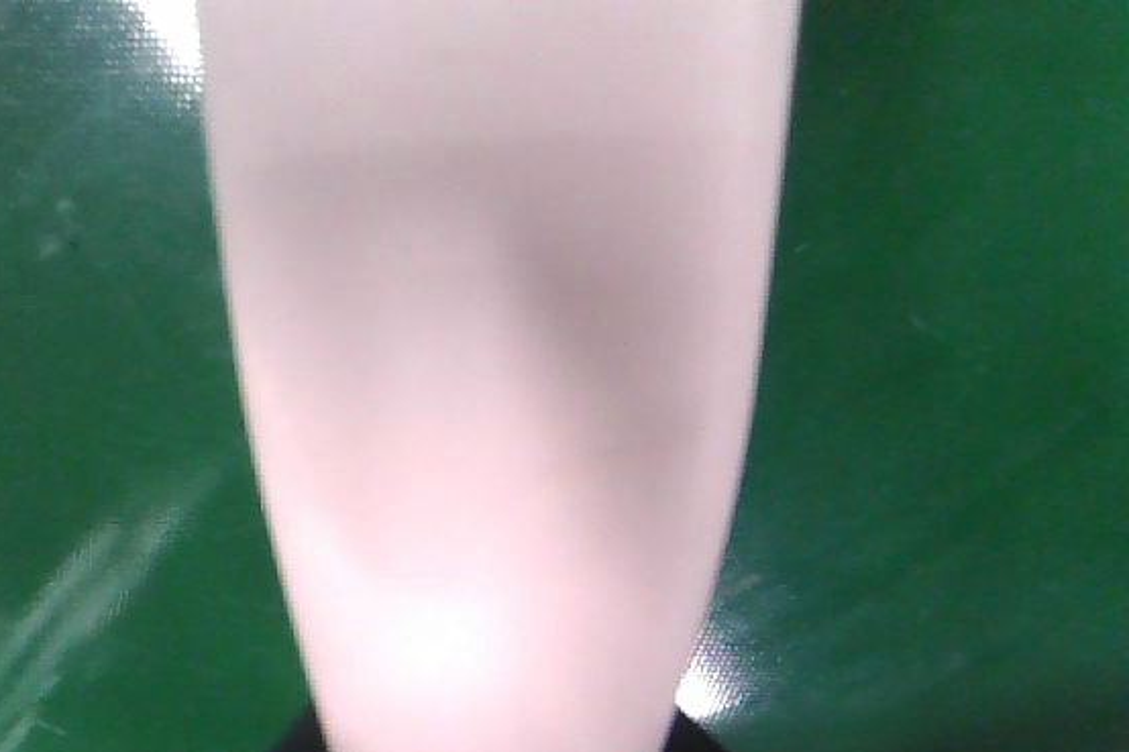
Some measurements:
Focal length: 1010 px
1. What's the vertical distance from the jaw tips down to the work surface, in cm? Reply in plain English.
The drop is 5.4 centimeters.
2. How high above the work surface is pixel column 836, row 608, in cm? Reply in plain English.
Its height is 0.0 centimeters.
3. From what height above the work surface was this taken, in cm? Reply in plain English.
The camera is at 15.3 centimeters.
